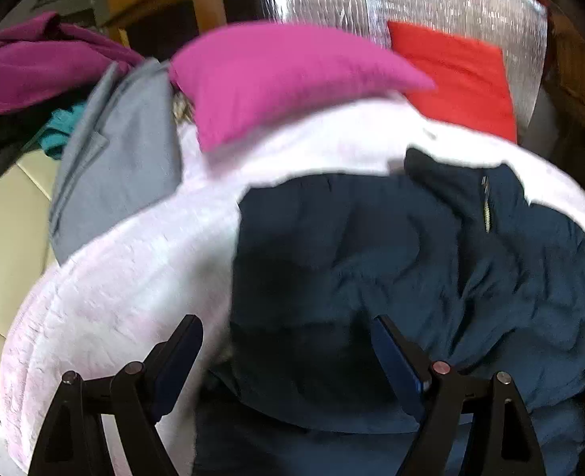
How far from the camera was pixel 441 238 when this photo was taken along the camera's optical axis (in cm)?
17.3

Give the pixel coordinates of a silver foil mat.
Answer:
(445,9)

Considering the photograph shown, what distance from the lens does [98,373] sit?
0.516 ft

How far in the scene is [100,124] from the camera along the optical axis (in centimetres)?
31.6

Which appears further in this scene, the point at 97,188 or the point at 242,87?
the point at 97,188

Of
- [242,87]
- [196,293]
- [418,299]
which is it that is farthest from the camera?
[242,87]

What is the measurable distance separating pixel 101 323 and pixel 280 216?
22.8 centimetres

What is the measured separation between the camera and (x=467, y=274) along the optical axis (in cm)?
14.7

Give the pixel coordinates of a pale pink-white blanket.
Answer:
(125, 277)

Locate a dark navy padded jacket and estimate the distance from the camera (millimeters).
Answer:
[365, 257], 165 millimeters

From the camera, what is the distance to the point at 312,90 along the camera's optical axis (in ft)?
0.900

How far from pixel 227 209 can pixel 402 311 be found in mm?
234

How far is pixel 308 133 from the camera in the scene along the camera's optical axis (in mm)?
362

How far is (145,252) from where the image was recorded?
0.860ft

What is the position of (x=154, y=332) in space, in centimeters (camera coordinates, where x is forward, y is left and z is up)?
(18.6, 12.6, -8.5)

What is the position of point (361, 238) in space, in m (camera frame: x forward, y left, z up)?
(0.177, -0.051, 0.000)

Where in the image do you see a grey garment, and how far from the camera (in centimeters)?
[117,169], 31.2 centimeters

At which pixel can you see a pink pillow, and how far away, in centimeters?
(277, 77), 25.0 centimeters

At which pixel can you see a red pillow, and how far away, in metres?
(461, 82), 0.453 metres

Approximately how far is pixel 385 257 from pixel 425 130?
0.367 metres

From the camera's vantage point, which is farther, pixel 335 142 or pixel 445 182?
pixel 335 142

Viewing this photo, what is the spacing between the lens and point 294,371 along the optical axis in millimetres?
128

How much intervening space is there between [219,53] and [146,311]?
1.103 ft
